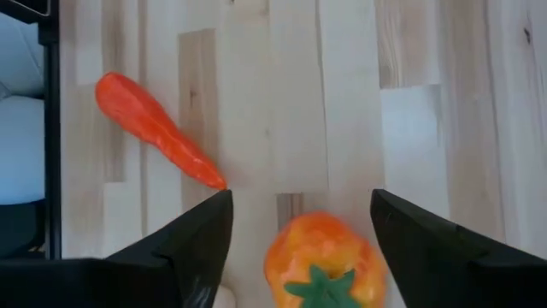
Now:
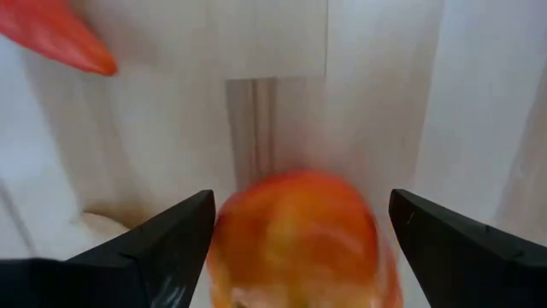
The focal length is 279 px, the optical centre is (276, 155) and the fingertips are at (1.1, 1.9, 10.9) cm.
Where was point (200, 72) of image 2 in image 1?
[264, 189]
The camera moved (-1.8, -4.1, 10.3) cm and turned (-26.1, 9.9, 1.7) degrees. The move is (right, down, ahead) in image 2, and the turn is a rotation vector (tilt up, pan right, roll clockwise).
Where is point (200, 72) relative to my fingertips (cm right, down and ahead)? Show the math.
In image 1: (264, 189)
Lens distortion: small, but the parallax is too slight for a reliable depth
Estimated depth ≈ 11.9 cm
Right of the camera = (x - centre x) × depth / focal length = (200 - 276) × 11.9 / 279 = -3.2 cm
Down from the camera = (y - centre y) × depth / focal length = (72 - 155) × 11.9 / 279 = -3.5 cm
Offset = (right, down, depth) - fingertips = (-3.2, -3.5, 11.9) - (1.1, 1.9, 10.9) = (-4.3, -5.4, 1.0) cm
Between the fingers? no
